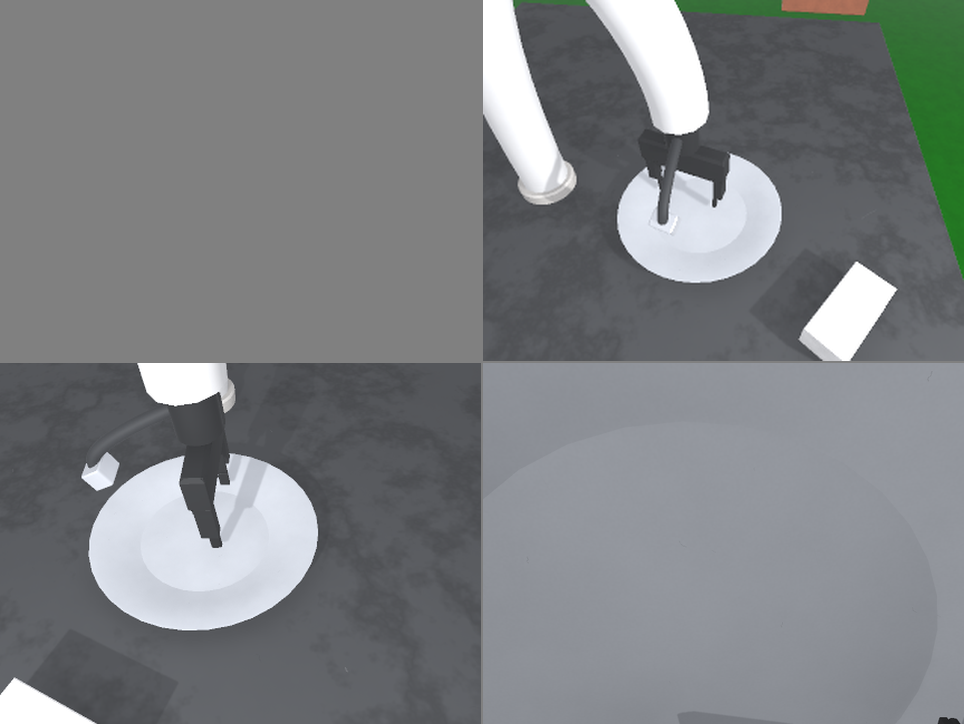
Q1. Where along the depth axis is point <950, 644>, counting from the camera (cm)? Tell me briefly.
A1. From where the picture was taken, point <950, 644> is about 11.7 cm away.

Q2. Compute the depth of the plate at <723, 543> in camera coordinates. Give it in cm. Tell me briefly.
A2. The z-distance from the camera to the plate at <723, 543> is 9.8 cm.

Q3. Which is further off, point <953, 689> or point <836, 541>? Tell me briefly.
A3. Given point <953, 689> and point <836, 541>, the farther one from the lens is point <953, 689>.

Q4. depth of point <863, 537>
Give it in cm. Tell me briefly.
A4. The camera sees point <863, 537> at a depth of 10.0 cm.

